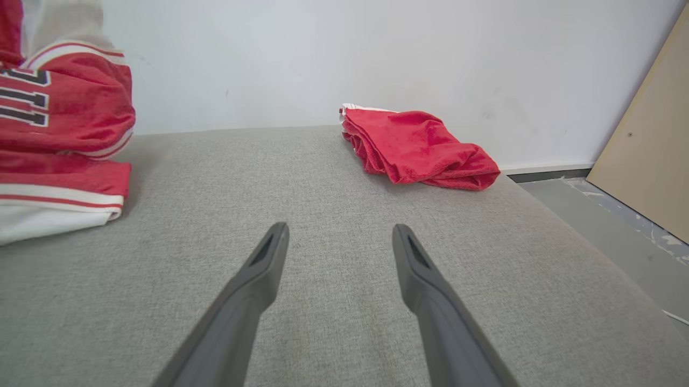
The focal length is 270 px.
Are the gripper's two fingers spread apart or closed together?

The gripper's fingers are spread apart.

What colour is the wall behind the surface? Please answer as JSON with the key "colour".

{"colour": "white"}

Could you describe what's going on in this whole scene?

A gripper with two dark fingers is pointed at a grey, fabric-like surface set against a pale wall. A red cloth item lies near the back edge, and a red and white garment with lettering is partly visible at the left. On the right, past the edge of the surface, there's a grey floor and a tan panel.

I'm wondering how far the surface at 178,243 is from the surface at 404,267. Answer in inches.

around 7.5in

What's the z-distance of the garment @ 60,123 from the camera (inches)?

around 8.5in

